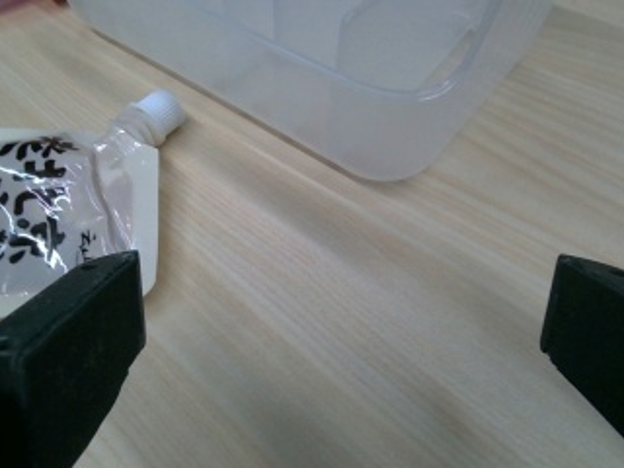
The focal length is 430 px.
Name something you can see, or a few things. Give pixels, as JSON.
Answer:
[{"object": "clear plastic container", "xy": [326, 67]}]

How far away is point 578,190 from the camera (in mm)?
166

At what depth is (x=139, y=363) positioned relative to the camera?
13.0cm

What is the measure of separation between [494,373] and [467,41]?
168 mm

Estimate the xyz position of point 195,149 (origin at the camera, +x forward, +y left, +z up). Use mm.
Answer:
(181, 50, 36)

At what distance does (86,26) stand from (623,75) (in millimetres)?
280

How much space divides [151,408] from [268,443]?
0.04 meters

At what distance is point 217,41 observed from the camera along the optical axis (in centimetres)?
15.3

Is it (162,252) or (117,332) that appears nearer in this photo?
(117,332)

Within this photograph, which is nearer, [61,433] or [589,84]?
[61,433]

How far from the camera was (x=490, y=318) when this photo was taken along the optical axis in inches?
5.43

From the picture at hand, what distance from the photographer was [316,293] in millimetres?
144

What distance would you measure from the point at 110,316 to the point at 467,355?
0.10 m

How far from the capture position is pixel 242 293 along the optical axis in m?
0.14

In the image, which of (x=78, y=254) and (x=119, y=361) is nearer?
(x=119, y=361)

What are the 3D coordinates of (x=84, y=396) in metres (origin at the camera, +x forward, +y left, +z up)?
(0.066, 0.036, -0.026)

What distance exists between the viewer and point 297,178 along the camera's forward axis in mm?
172

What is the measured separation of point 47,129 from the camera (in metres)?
0.18
